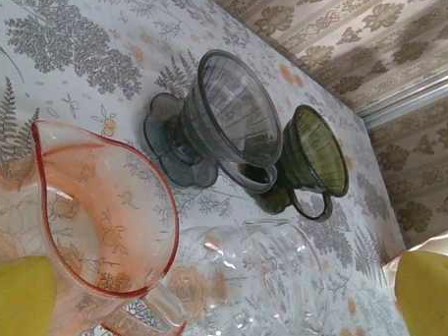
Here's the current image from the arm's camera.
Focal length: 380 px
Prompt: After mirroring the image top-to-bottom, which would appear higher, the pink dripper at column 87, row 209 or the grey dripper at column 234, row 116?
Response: the pink dripper

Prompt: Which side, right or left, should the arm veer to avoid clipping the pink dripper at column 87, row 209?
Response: right

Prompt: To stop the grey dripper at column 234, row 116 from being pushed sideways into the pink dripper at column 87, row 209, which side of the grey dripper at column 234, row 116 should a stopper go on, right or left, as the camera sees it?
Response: left

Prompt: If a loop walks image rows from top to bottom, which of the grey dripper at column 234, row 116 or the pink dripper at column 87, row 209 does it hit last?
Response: the pink dripper

